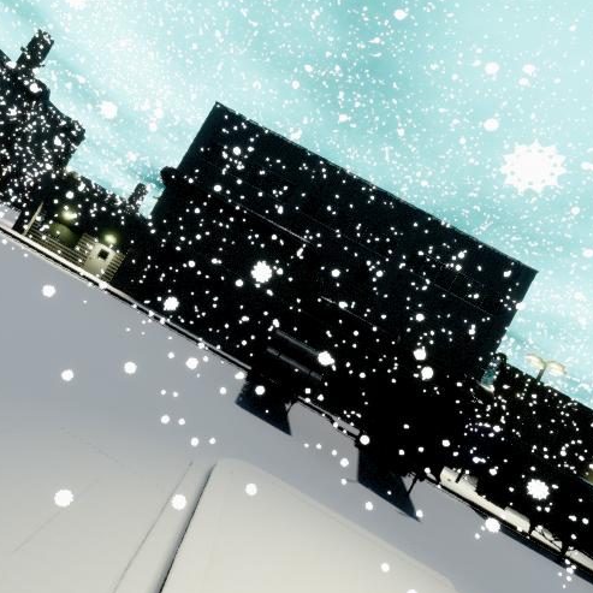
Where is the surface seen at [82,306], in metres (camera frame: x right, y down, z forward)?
(-8.94, 0.40, 15.26)

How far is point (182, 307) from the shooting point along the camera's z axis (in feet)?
85.6

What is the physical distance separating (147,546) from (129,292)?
2377 cm

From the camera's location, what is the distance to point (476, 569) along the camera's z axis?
11.0 metres

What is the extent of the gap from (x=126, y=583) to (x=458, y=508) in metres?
19.4

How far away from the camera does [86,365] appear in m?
8.92

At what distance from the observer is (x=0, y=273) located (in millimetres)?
12812

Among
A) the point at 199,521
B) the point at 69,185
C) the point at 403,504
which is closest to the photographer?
the point at 199,521

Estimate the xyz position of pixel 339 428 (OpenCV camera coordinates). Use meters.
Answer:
(2.29, 7.27, 21.38)

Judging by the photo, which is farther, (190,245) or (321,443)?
(190,245)

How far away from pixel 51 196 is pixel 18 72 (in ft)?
109

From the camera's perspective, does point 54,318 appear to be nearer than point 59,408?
No

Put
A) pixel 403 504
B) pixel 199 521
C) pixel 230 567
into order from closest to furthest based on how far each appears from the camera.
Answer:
pixel 230 567 < pixel 199 521 < pixel 403 504

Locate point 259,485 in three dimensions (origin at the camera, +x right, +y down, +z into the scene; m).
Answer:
(-0.73, 3.59, 7.24)

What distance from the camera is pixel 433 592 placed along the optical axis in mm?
7132

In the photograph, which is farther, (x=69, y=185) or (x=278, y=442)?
(x=69, y=185)

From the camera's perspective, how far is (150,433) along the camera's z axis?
736 centimetres

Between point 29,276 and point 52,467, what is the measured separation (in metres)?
13.5

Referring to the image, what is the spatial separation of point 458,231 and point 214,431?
23.5 metres

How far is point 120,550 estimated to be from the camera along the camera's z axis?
4045 millimetres

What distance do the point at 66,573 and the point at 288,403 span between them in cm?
1771

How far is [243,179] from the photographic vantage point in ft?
88.7

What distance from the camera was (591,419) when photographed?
37069 millimetres
